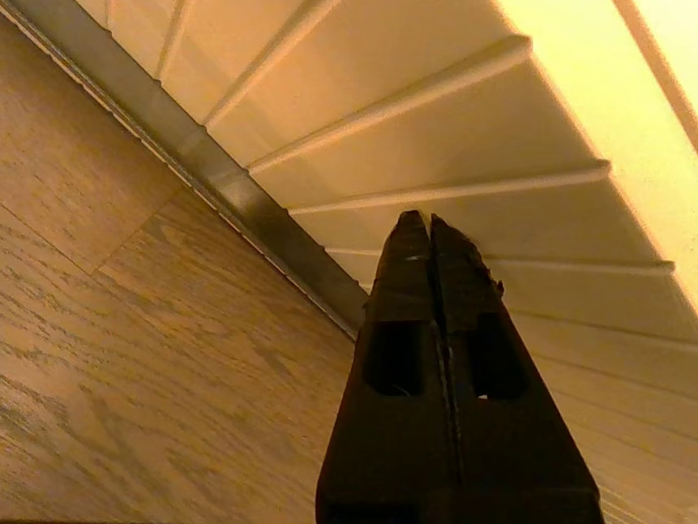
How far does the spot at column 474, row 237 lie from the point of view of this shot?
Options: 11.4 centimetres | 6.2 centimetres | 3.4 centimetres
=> 11.4 centimetres
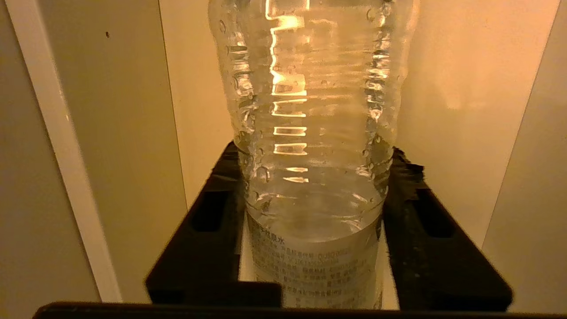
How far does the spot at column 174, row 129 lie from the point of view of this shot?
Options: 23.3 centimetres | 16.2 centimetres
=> 16.2 centimetres
